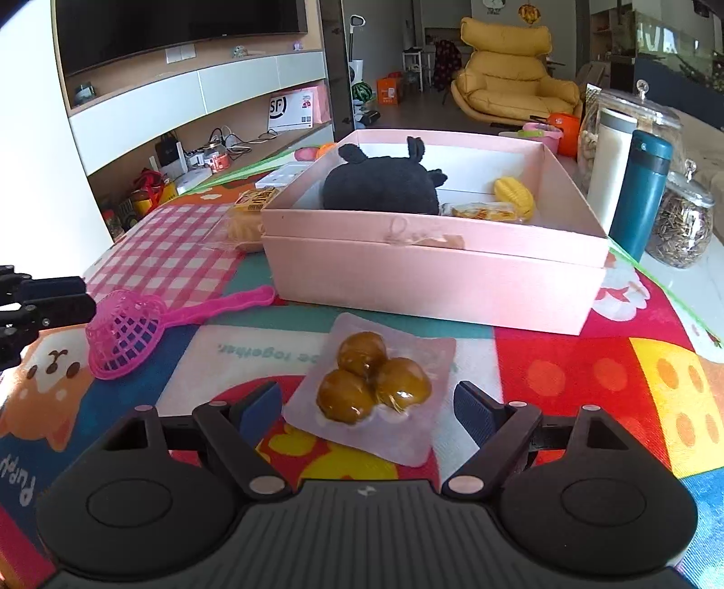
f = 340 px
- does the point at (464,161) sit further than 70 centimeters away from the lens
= no
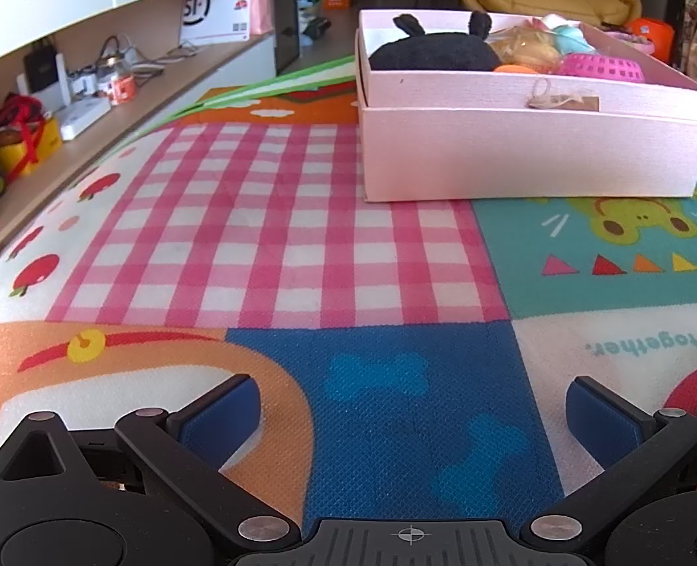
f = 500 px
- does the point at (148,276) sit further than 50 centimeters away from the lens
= no
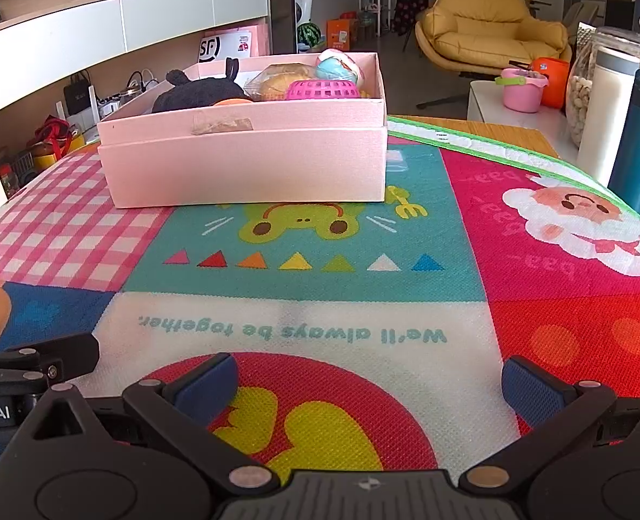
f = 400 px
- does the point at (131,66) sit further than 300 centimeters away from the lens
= no
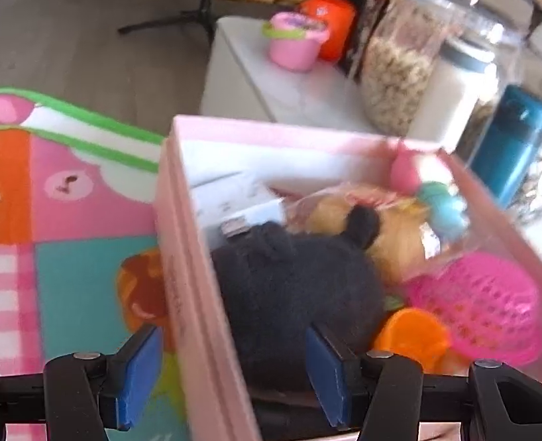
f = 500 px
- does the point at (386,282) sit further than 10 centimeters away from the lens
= yes
